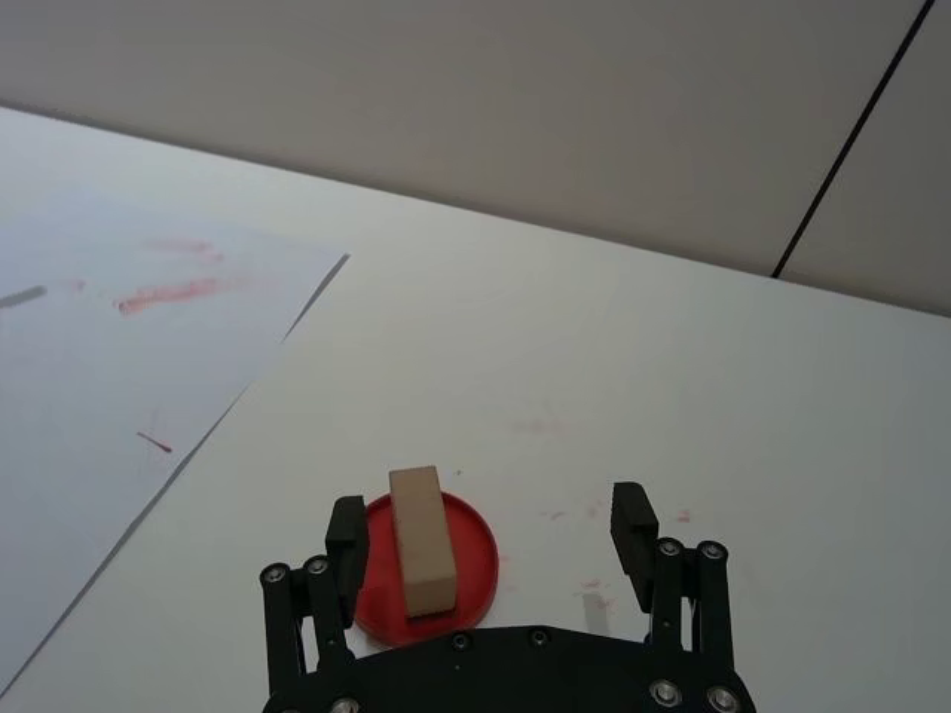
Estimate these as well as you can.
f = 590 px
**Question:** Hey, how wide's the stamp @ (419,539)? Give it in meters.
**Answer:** 0.018

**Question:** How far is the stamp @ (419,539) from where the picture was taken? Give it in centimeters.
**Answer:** 20.1

